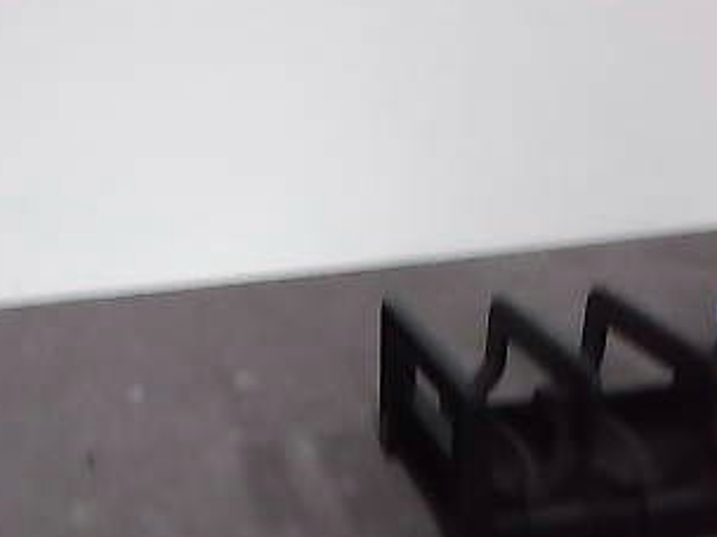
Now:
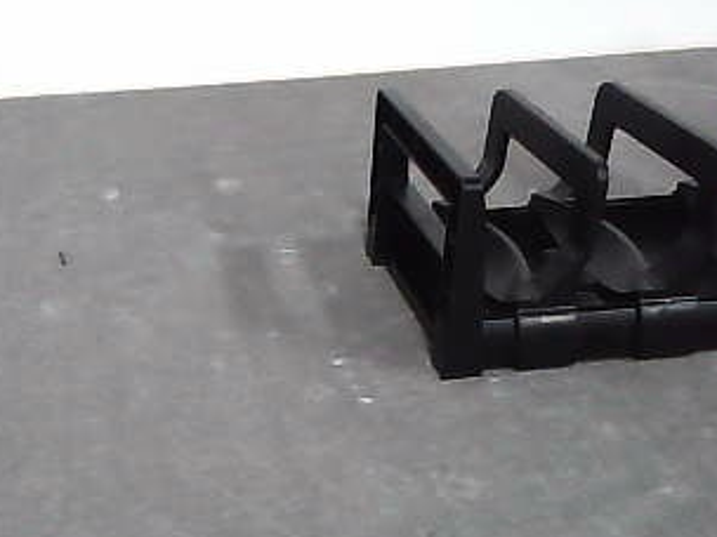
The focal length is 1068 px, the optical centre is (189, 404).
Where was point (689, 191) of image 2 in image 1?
[685, 384]
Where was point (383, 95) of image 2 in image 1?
[387, 304]
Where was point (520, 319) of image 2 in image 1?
[529, 511]
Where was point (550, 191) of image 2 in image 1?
[551, 388]
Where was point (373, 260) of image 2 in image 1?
[387, 454]
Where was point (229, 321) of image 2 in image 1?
[252, 519]
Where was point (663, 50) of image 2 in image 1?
[654, 236]
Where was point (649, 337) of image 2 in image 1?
[656, 527]
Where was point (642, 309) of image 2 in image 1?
[647, 500]
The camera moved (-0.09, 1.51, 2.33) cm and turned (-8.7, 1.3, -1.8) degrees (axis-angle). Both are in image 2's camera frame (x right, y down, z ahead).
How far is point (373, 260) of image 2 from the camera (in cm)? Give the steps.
Same point in image 1: (387, 454)
Lens distortion: small
Without the rotation = (387, 454) rotated by (8.7, -1.3, 1.8) degrees = (364, 297)
Shift in y = 297 - 260 = 37 px
Pixels from centre = 297 - 404 = -107 px
Depth = (focal length * move down - pixels from centre * move ahead) / shift = (1068 * 1.51 - (-107) * 2.33) / 37 = (1612.68 - (-249.31)) / 37 = 1861.99 / 37 = 50.3 cm
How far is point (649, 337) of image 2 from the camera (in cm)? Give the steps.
Same point in image 1: (656, 527)
Lens distortion: small
Without the rotation = (656, 527) rotated by (8.7, -1.3, 1.8) degrees = (623, 378)
Shift in y = 378 - 337 = 41 px
Pixels from centre = 378 - 404 = -26 px
Depth = (focal length * move down - pixels from centre * move ahead) / shift = (1068 * 1.51 - (-26) * 2.33) / 41 = (1612.68 - (-60.58)) / 41 = 1673.26 / 41 = 40.8 cm
